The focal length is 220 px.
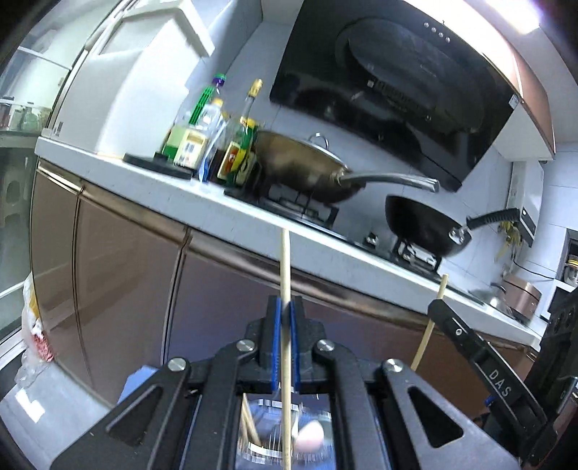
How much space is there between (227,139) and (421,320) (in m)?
0.62

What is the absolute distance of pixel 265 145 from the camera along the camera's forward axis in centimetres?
48.3

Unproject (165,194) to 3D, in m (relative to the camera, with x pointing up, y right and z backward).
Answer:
(0.066, -0.162, -0.262)

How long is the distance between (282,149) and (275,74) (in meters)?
0.55

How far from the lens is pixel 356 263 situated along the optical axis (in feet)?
0.92

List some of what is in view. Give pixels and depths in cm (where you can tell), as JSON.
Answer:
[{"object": "wooden chopstick", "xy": [285, 268], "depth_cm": 13.2}, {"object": "clear utensil holder", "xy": [282, 430]}, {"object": "black pan", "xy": [423, 228], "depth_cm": 50.8}, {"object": "white countertop", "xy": [145, 181], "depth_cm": 25.8}, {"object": "range hood", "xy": [397, 90], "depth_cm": 45.5}, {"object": "wok", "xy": [300, 170], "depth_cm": 48.2}]

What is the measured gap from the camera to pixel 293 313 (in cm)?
10.8

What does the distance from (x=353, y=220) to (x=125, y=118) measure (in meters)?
0.81

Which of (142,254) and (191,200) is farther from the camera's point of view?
(142,254)

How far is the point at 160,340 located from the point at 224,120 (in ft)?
1.86

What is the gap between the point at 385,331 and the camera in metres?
0.31

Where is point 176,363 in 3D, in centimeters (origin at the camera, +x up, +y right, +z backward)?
(-4.3, -4.0, -6.4)

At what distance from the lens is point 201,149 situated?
46.3cm

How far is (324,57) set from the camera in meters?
0.53

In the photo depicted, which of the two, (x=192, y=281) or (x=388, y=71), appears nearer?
(x=192, y=281)

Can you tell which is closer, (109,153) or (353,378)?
(353,378)

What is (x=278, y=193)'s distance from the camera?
2.058ft

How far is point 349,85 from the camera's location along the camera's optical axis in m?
0.59
